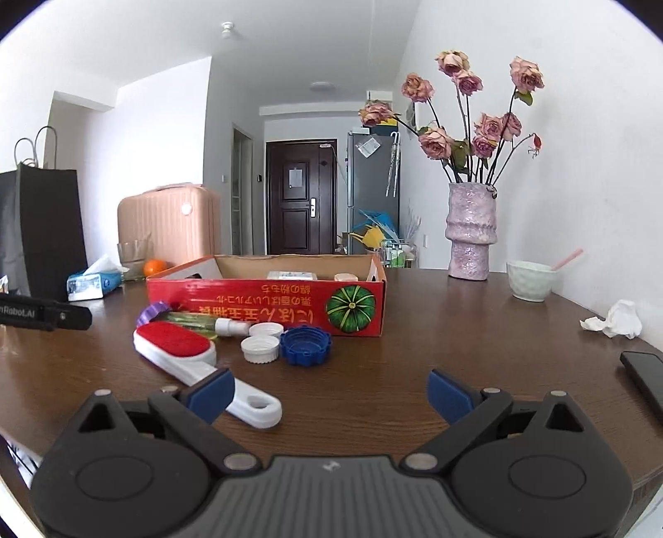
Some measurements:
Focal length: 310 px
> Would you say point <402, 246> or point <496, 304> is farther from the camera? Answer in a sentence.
I'd go with point <402, 246>.
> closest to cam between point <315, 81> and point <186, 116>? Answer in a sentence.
Point <186, 116> is nearer.
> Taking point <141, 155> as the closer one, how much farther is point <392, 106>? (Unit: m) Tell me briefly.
Estimated 0.70 m.
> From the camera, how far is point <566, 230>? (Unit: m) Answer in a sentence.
It's 0.56 m away.
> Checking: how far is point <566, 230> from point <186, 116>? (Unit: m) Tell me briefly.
About 3.38 m.
